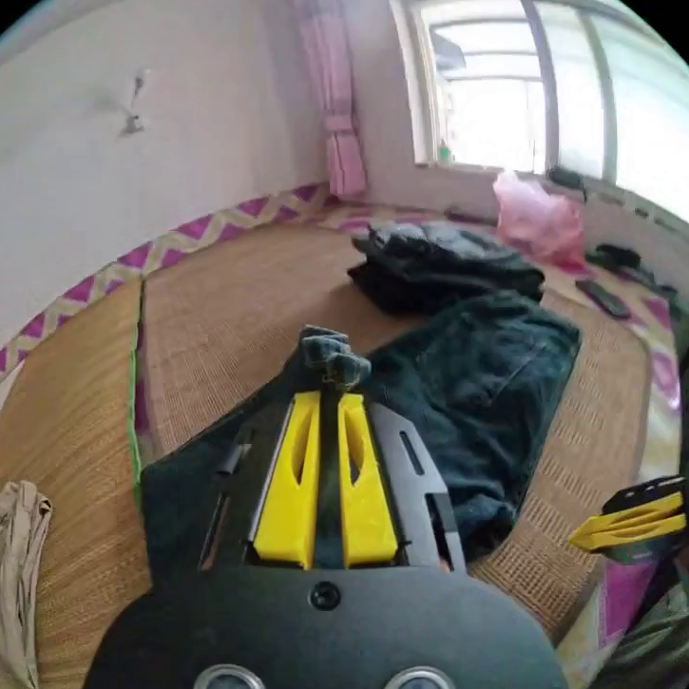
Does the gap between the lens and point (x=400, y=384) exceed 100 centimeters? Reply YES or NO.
NO
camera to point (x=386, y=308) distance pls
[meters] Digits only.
1.047
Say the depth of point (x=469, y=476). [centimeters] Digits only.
46.2
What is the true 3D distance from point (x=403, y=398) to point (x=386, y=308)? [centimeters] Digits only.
49.1
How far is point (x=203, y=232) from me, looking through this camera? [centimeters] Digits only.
263.6
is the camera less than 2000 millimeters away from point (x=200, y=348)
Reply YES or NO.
YES
